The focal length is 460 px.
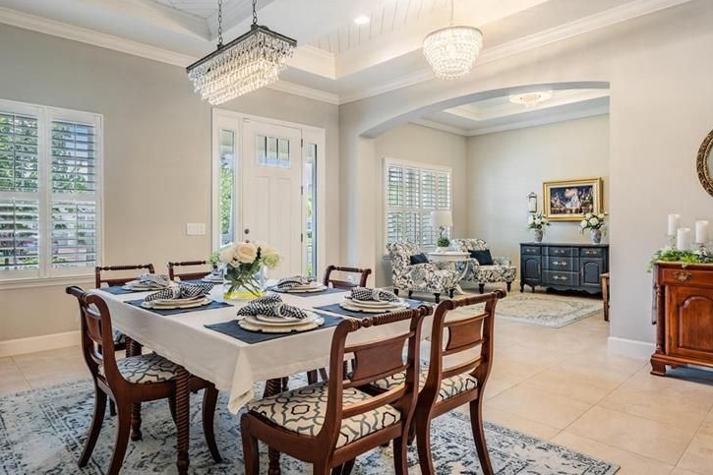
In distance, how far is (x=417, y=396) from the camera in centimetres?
180

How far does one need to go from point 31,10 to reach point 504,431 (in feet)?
16.1

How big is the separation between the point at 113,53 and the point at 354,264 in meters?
3.85

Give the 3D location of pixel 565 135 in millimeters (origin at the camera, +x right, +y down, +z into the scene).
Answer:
(3699, -1815, 8138)

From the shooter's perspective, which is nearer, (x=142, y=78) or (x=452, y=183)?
(x=142, y=78)

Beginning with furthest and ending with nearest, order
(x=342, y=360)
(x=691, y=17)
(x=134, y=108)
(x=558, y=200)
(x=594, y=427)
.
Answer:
(x=558, y=200) > (x=134, y=108) > (x=691, y=17) > (x=594, y=427) > (x=342, y=360)

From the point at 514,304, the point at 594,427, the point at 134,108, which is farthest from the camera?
the point at 514,304

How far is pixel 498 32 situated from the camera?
14.4ft

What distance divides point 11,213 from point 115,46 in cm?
188

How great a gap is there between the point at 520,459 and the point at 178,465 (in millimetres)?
1645

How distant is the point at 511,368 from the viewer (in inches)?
150

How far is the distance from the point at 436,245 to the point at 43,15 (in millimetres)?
6660

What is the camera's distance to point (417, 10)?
4.34 m

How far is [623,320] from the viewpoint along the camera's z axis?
4164mm

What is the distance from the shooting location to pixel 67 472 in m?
2.15

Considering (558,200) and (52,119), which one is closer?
(52,119)

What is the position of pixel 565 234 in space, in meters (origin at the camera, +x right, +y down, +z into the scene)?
(3.68, -0.06, 8.13)

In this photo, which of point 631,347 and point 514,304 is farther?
point 514,304

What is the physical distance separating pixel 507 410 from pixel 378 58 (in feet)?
12.8

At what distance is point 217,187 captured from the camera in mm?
5243

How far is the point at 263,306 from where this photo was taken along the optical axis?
1.92 meters

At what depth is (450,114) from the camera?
8000mm

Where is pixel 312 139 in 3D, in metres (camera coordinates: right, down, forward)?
(-0.61, -1.36, 6.26)
